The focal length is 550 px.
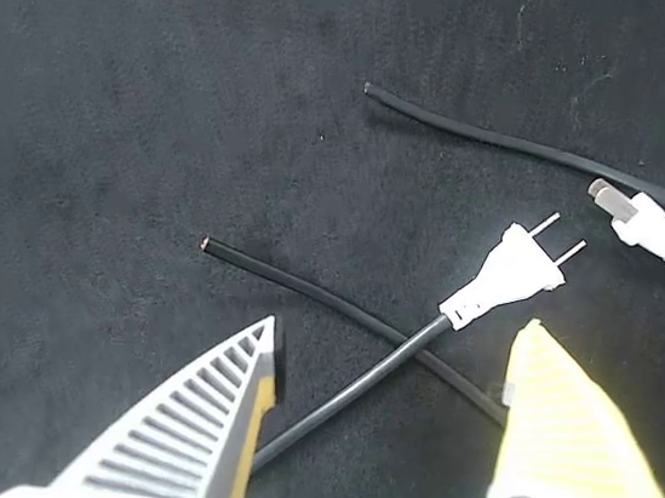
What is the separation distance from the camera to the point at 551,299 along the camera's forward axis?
0.190m

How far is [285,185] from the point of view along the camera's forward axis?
0.662 feet

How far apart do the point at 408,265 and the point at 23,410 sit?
0.140 meters

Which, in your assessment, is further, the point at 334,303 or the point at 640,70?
the point at 640,70

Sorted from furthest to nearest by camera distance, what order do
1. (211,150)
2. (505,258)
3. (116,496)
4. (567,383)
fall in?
1. (211,150)
2. (505,258)
3. (567,383)
4. (116,496)

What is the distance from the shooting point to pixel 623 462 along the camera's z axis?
0.085m

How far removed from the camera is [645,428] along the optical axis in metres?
0.180

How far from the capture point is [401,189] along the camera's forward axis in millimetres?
200

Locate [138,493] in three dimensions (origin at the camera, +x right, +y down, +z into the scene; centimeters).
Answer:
(-2.8, 3.5, 7.9)

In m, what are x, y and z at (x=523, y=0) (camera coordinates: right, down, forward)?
(0.074, -0.097, 0.218)

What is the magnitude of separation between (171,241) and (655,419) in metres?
0.172

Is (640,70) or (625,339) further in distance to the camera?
(640,70)

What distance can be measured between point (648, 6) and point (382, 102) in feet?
0.363

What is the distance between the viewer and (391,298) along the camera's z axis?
0.627ft

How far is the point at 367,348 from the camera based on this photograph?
187 millimetres

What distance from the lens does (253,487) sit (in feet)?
0.581

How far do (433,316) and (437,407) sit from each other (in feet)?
0.097

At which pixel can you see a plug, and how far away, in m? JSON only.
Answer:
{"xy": [504, 276], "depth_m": 0.182}
